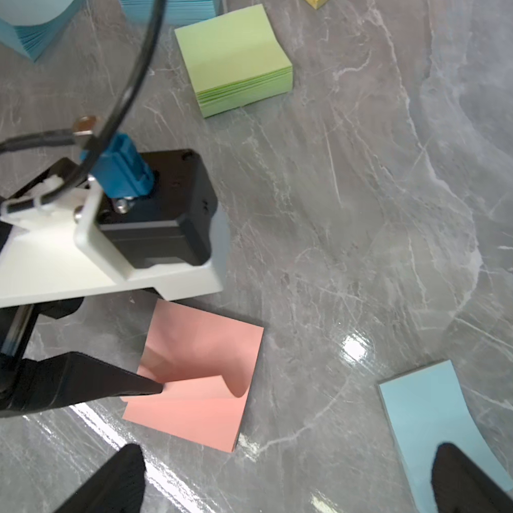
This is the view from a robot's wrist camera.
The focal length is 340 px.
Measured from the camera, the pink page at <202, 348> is 24 centimetres away.
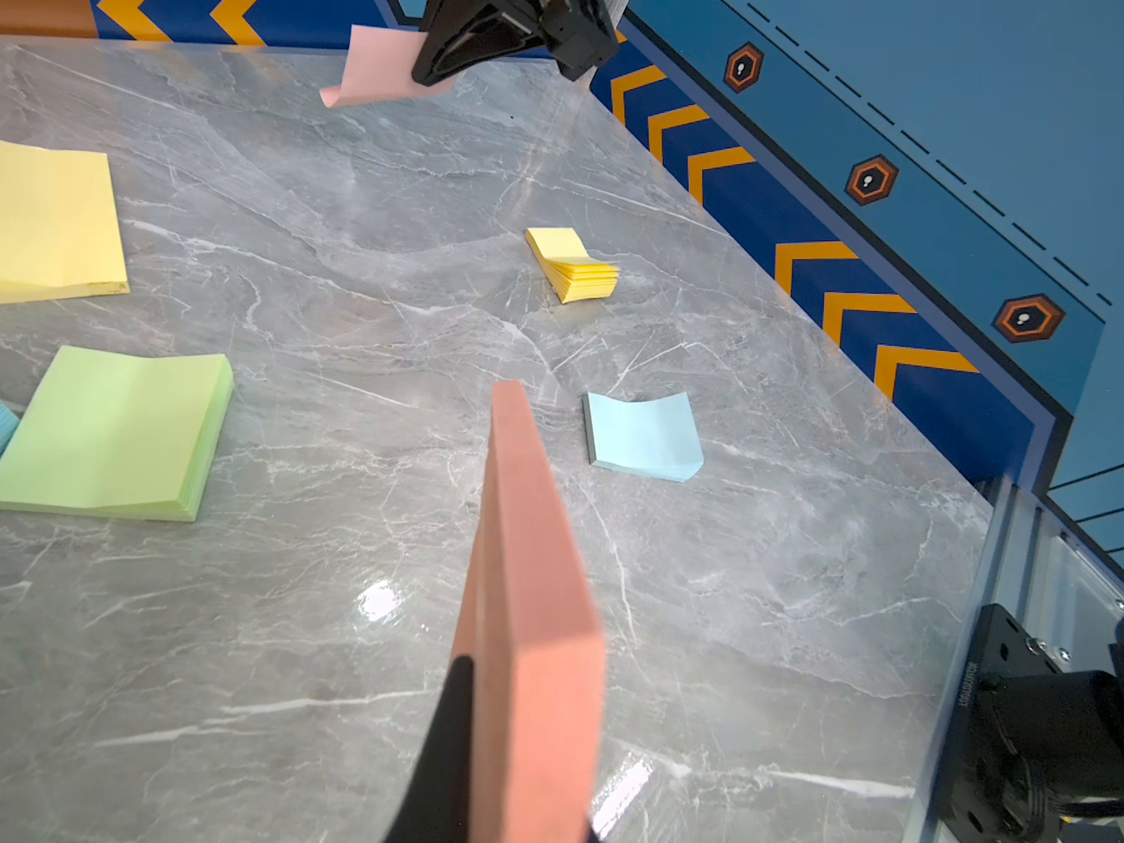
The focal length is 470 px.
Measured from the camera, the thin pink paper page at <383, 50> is 26 centimetres away.
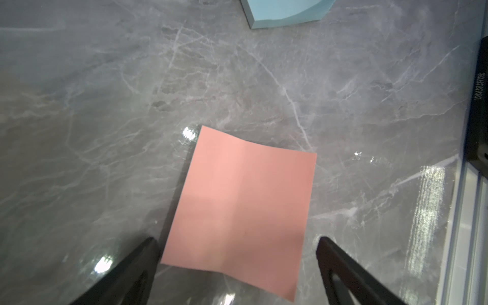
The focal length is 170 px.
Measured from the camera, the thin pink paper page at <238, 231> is 11 centimetres away.
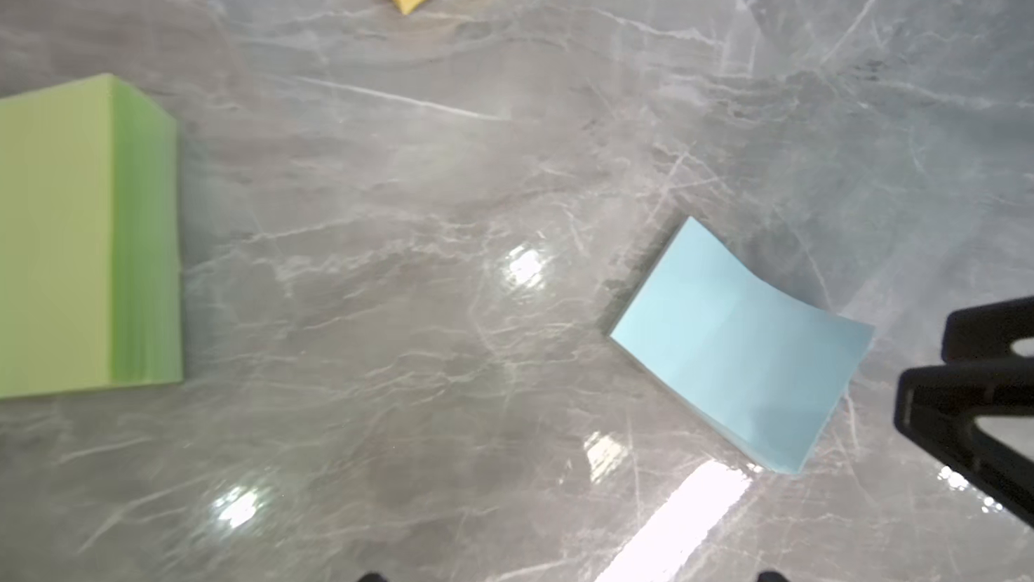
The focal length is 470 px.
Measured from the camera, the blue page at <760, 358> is 17 centimetres away.
